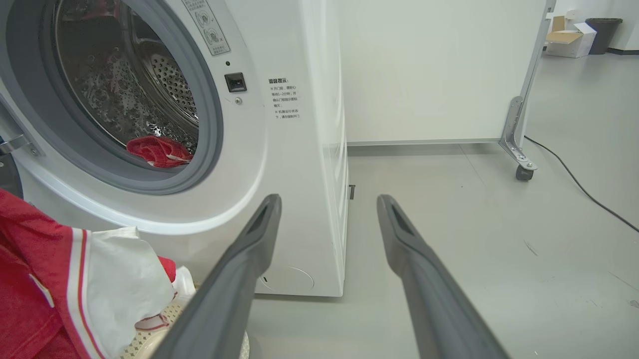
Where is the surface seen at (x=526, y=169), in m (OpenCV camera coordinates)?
(0.636, -0.086, 0.723)

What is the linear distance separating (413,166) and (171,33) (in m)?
0.827

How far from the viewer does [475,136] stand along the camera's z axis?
2.777 ft

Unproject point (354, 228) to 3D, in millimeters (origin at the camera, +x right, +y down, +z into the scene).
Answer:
(99, 87, 677)

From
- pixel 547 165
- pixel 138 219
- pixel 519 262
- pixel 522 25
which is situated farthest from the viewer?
pixel 547 165

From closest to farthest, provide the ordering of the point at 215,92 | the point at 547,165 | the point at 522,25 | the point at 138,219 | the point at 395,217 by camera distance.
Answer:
the point at 395,217, the point at 215,92, the point at 138,219, the point at 522,25, the point at 547,165

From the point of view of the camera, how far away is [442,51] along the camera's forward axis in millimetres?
716

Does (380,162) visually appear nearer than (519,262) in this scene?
No

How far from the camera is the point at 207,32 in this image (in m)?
0.248

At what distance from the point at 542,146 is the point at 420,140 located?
0.492 metres

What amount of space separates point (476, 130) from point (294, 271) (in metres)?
0.796

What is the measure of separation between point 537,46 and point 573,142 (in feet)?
1.567

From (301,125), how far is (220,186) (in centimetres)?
16.9

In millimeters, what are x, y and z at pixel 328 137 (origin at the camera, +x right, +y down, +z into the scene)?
(13, -84, 343)

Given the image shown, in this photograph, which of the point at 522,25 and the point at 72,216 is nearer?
the point at 72,216

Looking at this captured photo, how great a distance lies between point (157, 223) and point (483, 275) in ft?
2.173

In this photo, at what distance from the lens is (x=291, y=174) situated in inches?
12.71

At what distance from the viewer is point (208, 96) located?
0.938 feet

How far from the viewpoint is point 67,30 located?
35.9 cm

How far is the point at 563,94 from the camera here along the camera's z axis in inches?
52.65

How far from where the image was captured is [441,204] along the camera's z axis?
2.341ft

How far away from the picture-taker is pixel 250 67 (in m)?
0.262

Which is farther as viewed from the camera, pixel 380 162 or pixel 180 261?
pixel 380 162
